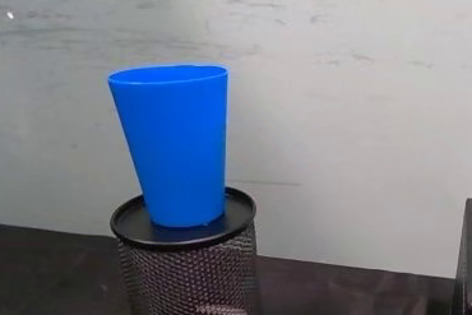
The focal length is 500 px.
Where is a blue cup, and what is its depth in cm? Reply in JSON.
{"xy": [172, 106], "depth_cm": 24.6}
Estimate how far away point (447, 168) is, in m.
0.686
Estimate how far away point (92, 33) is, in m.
0.713
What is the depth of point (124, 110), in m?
0.255
